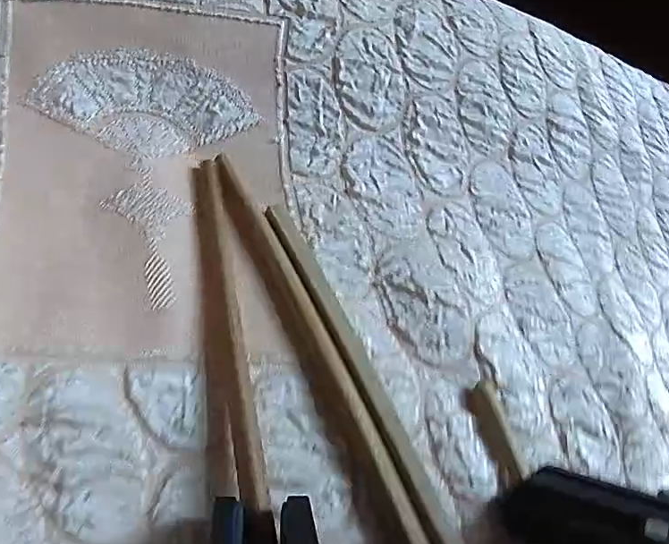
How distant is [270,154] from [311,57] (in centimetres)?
4.4

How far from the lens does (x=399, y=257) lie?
18.7cm

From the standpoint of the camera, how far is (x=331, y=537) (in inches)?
4.93

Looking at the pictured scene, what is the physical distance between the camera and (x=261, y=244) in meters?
0.17

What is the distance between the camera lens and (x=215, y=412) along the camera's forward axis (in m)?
0.13

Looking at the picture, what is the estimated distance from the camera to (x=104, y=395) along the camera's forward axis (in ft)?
0.41

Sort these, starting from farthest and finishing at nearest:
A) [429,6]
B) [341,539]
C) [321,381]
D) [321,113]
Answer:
[429,6] > [321,113] > [321,381] > [341,539]

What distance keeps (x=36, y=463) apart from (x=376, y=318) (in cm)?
10.8

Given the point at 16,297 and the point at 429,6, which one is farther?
the point at 429,6

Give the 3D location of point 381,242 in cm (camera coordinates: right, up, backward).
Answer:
(1.6, 1.0, -18.9)

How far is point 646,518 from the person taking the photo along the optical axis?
116 millimetres

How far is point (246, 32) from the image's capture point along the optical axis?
19.0 centimetres

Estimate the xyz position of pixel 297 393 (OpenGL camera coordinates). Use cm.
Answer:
(-1.0, -3.3, -14.5)

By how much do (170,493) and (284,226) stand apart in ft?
0.30

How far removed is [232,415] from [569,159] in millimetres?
207

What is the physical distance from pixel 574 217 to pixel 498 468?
0.14 metres

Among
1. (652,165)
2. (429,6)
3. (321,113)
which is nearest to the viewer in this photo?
(321,113)

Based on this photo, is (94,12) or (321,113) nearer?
(94,12)

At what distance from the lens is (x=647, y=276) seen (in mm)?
254

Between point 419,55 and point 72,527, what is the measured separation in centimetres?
21.1

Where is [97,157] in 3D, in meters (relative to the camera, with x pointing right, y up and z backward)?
(-0.074, 0.039, -0.163)

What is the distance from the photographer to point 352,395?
147mm

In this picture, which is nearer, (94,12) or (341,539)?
(341,539)
